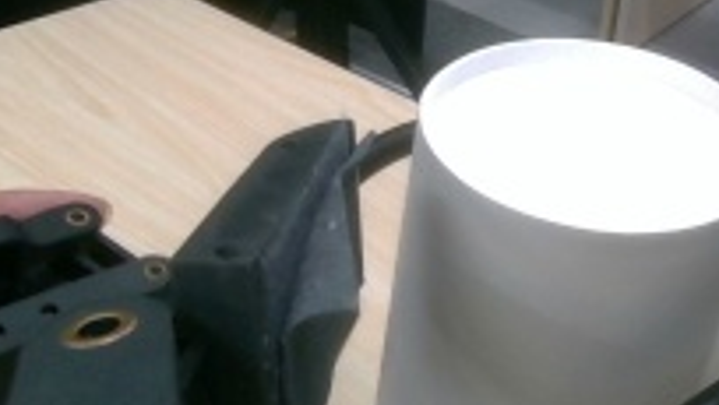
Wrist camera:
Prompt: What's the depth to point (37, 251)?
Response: 170 mm

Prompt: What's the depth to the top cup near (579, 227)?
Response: 78 mm

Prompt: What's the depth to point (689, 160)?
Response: 87 mm

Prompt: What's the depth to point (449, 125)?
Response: 95 mm

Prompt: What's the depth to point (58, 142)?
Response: 381 mm

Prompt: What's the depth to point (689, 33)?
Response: 1761 mm

